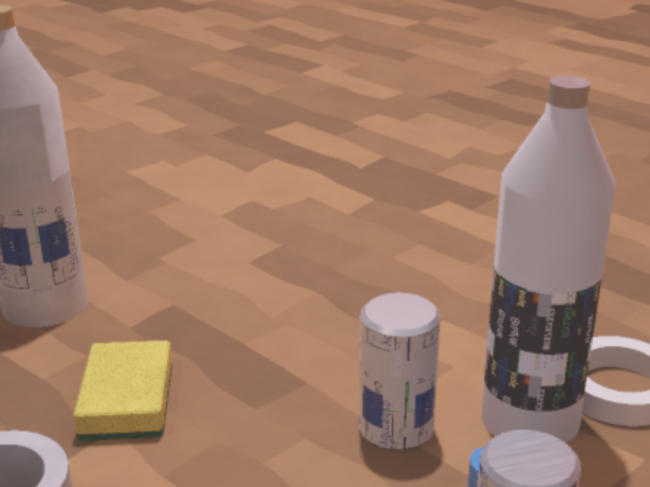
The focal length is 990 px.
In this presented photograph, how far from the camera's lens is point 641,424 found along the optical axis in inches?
34.12

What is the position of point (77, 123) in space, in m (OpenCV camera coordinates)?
(-0.377, -0.182, 1.542)

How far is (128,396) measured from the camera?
866 mm

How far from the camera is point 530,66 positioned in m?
1.80

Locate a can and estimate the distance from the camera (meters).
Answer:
(398,370), 0.799 meters

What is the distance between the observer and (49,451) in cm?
77.2

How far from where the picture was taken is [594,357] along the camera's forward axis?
0.94 metres

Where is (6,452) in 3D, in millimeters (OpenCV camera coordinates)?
(-249, 164, 784)

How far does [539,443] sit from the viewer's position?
0.66m

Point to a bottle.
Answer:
(22, 178)

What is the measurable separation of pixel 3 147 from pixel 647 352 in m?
0.63

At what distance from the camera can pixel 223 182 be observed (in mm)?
1344

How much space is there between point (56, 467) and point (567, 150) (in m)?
0.45

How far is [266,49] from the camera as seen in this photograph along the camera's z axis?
6.209 ft
